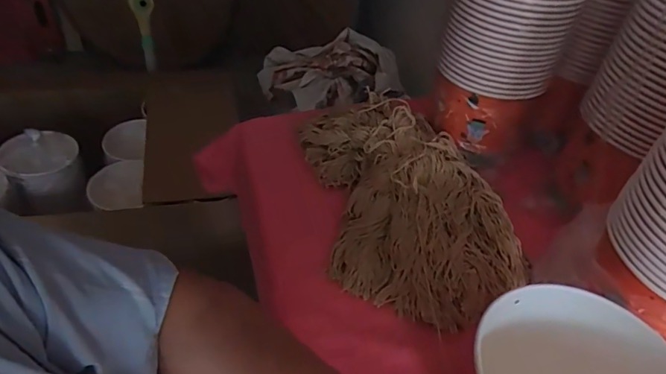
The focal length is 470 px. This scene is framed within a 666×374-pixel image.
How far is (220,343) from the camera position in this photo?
37.5 cm

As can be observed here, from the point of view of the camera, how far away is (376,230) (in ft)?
1.846

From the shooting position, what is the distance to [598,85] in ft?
1.897

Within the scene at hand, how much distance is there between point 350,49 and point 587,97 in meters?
0.674

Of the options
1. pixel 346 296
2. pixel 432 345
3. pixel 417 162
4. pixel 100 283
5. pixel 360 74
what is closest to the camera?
pixel 100 283

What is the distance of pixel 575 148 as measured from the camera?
60.6 cm

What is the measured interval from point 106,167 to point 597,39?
0.939m

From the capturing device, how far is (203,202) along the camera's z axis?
38.24 inches

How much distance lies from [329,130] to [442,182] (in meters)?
0.175

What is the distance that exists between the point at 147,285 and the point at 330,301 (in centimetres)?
20.6

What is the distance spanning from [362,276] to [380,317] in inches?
1.98

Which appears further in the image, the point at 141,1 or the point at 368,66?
the point at 141,1

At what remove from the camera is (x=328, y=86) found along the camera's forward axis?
117.1cm

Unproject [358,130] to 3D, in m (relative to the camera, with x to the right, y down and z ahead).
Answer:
(0.034, -0.076, 0.634)

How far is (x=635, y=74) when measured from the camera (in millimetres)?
500

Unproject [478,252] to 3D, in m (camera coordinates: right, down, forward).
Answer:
(0.162, 0.072, 0.525)

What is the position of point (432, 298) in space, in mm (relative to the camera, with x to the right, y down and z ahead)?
(106, 118, 503)

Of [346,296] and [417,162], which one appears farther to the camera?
[417,162]

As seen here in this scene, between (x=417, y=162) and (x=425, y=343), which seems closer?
(x=425, y=343)

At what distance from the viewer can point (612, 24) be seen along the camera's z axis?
57.5cm

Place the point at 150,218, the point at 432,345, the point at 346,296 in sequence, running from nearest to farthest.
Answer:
1. the point at 432,345
2. the point at 346,296
3. the point at 150,218

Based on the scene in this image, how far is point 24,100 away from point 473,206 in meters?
1.203

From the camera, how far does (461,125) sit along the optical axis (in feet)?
2.204
